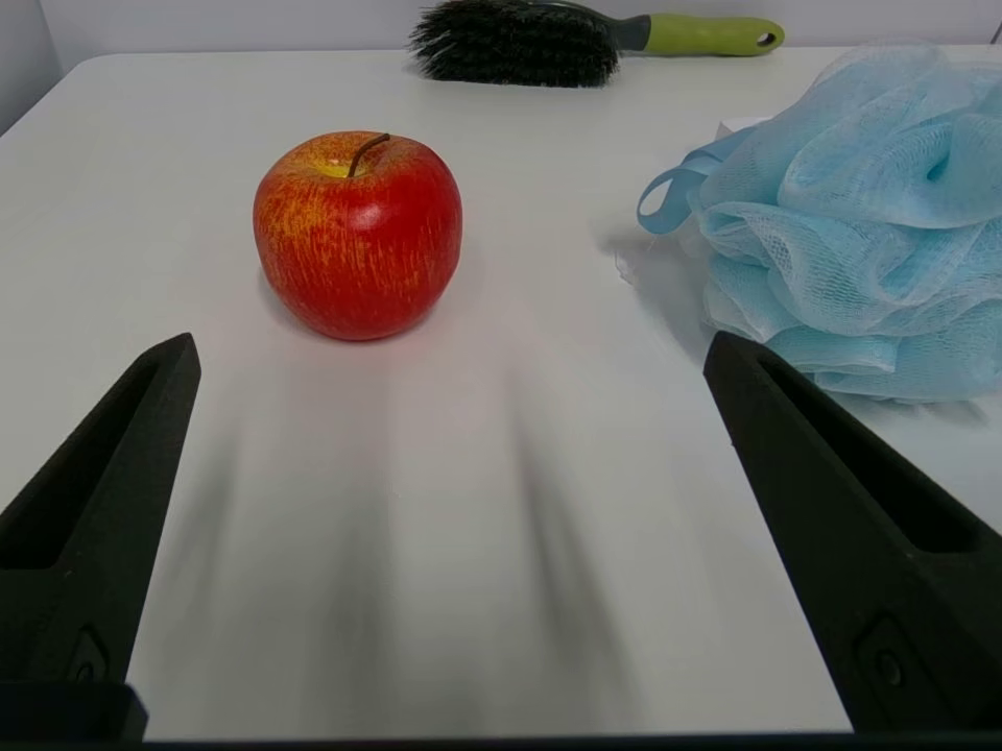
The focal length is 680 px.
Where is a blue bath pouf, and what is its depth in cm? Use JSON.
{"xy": [871, 220], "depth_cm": 20.1}
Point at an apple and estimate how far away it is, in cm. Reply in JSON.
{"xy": [358, 235], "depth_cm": 23.5}
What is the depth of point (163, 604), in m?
0.192
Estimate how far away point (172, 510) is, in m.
0.216
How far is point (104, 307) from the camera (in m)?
0.299
